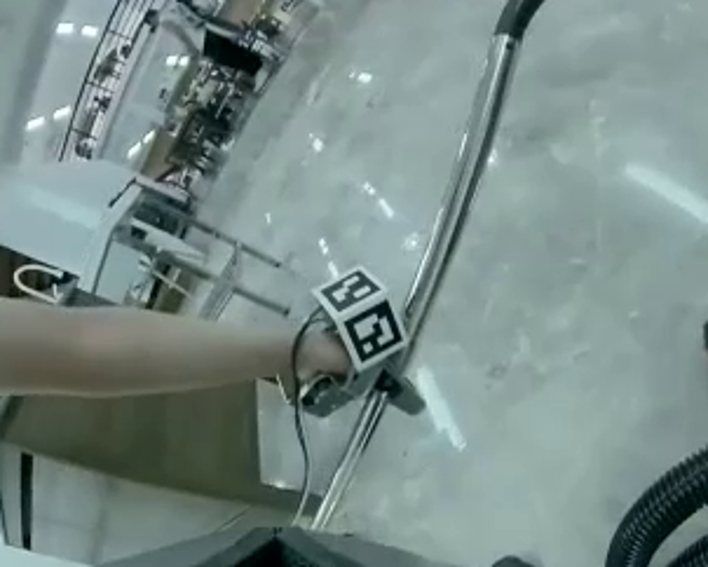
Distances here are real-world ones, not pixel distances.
Question: Any idea how far the spot at pixel (155,537) is from the spot at pixel (420,55)? No need to be exact.
Answer: approximately 2112 mm

Question: What's the depth of the spot at pixel (111,324) in this frame? No need to be exact.
Answer: approximately 309 mm

Question: If I'm looking through this camera, how far away is the spot at pixel (179,230)? No need to be exact.
Answer: approximately 4222 mm

Question: Can you tell how far the spot at pixel (589,254) is from the camera? No need to be exact.
Answer: approximately 615 mm

Question: Say which is nearer to the lens: the spot at pixel (66,518) or the spot at pixel (420,55).
Answer: the spot at pixel (66,518)

Question: whether the spot at pixel (329,207) is farther from the viewer than the spot at pixel (155,537)
Answer yes or no.
Answer: yes

